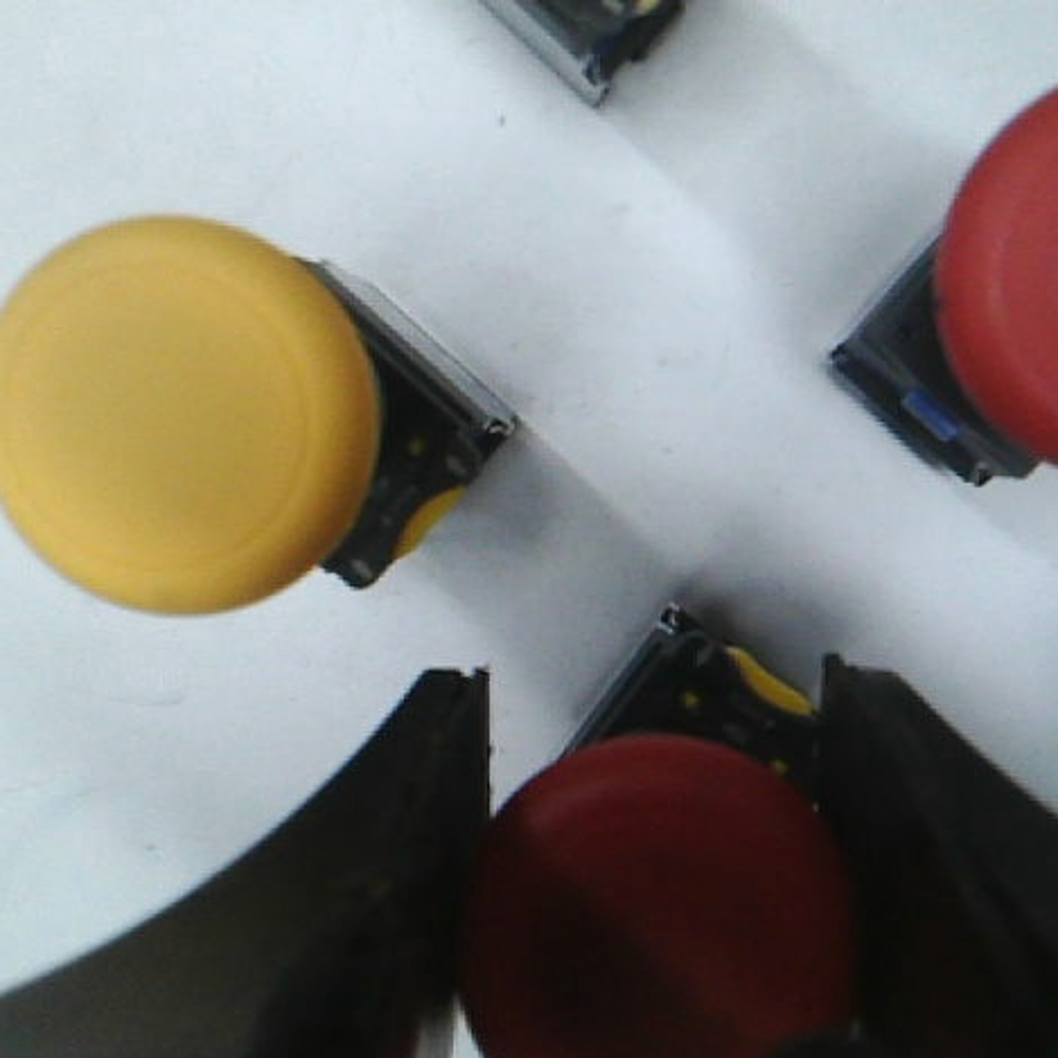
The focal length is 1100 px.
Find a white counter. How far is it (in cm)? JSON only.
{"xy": [673, 292], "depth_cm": 17.6}
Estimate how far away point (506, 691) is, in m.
0.182
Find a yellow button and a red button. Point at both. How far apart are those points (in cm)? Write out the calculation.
Yellow button: pixel (179, 413), depth ≈ 10.4 cm
Red button: pixel (664, 912), depth ≈ 10.0 cm
Difference in the image plane ≈ 6.4 cm
Depth difference = 10.4 − 10.0 = 0.4 cm
Distance = √(difference in the image plane² + depth difference²) = √(6.4² + 0.4²) = 6.4 cm
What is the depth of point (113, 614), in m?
0.184
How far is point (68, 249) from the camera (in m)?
0.105
